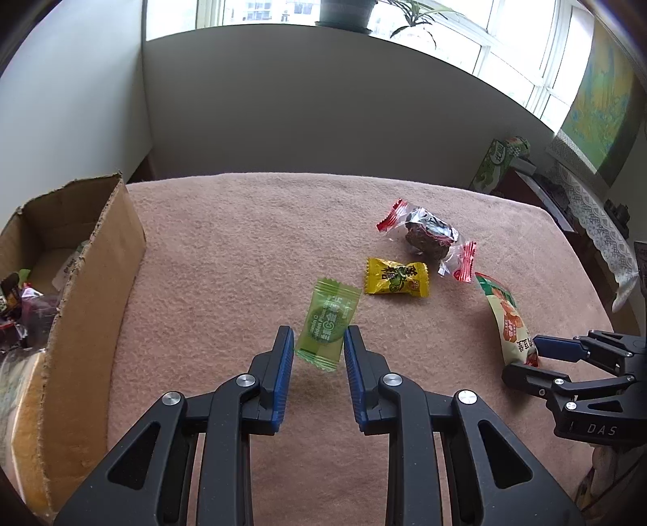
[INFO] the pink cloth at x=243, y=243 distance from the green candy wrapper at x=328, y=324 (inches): 4
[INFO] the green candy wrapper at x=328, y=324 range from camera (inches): 5
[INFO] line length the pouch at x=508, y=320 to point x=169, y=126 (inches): 30
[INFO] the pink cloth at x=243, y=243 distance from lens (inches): 7
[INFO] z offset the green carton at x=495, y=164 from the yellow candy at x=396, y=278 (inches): 20
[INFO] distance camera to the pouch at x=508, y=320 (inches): 5
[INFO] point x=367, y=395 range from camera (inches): 3
